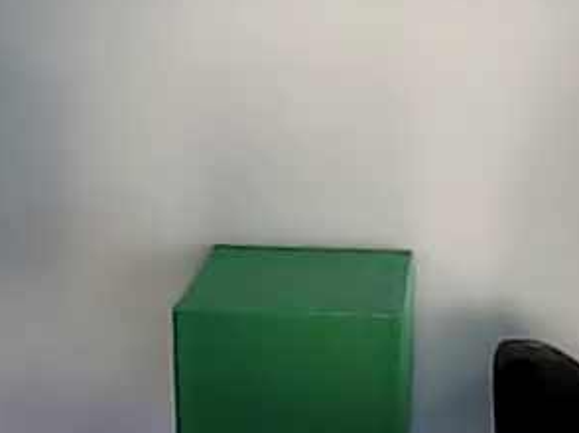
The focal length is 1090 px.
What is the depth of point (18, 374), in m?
0.11
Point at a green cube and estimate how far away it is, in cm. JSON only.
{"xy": [292, 337], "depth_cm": 9.3}
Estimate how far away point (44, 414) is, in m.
0.12
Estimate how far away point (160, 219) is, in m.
0.11
